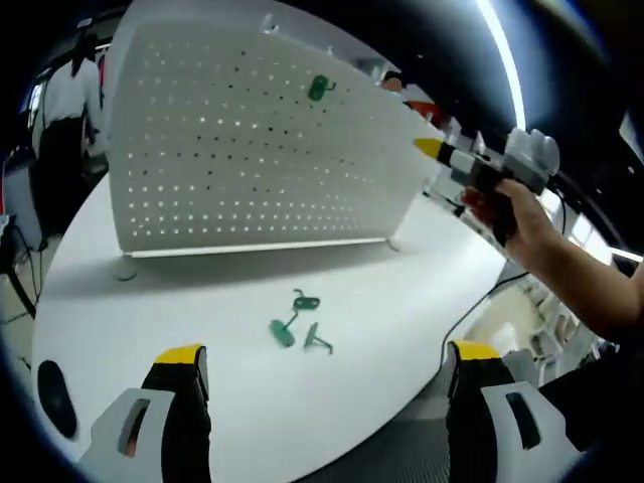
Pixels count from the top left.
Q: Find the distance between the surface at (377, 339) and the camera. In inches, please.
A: Roughly 13.0 inches.
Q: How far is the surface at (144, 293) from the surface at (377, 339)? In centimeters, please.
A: Roughly 38.4 centimeters.
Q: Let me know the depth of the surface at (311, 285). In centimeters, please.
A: Roughly 38.9 centimeters.
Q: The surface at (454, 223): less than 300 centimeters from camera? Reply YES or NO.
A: YES.
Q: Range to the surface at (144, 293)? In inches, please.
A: Roughly 9.0 inches.
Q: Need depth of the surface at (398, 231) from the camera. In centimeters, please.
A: Roughly 78.2 centimeters.
